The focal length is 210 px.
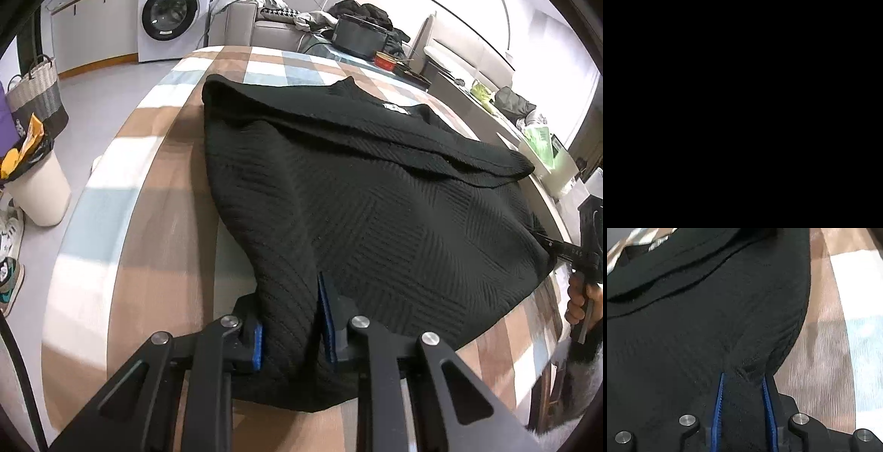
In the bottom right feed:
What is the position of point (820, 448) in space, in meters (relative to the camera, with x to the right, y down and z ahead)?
(0.027, 0.039, 0.064)

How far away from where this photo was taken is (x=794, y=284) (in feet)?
0.52

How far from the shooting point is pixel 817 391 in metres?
0.12

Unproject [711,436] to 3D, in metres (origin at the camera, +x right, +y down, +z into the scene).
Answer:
(-0.013, 0.038, 0.076)

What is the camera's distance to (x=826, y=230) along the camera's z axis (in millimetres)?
186

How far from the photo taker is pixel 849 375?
11.7 centimetres

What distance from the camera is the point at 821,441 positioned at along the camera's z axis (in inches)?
2.68

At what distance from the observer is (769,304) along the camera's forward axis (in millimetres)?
159

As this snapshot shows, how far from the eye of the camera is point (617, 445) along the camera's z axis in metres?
0.06

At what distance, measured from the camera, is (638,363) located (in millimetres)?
187

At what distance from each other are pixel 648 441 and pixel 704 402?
36mm

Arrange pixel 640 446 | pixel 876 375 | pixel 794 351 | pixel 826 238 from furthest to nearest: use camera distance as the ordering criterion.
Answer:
pixel 826 238 → pixel 794 351 → pixel 876 375 → pixel 640 446

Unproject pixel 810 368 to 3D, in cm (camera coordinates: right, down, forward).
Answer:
(4.2, 1.8, 13.1)

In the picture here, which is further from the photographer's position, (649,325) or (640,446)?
(649,325)

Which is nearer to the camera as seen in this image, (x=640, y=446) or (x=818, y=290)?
(x=640, y=446)

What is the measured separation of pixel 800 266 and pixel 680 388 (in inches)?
5.43

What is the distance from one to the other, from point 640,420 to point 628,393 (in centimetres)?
3.4

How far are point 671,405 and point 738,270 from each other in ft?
0.44

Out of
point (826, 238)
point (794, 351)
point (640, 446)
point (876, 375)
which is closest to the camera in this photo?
point (640, 446)

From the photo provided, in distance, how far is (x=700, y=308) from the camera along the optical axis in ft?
0.62

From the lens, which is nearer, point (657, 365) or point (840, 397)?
point (840, 397)

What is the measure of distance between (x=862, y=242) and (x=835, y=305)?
0.08 meters
